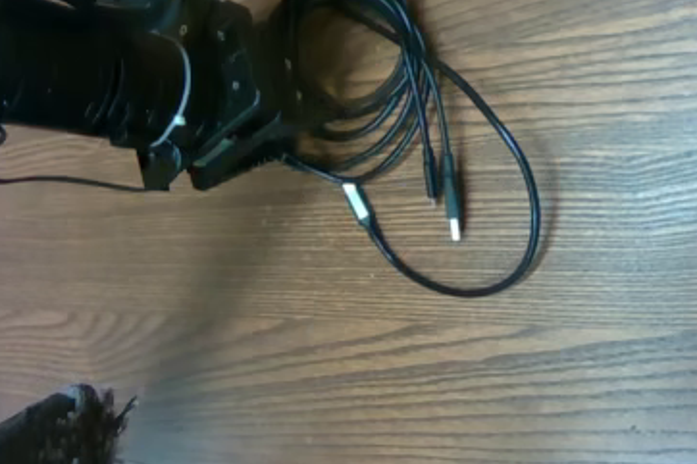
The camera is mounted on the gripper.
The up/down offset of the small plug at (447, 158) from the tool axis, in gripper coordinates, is 6.7 cm down.
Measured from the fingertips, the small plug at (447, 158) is 28.8 cm away.
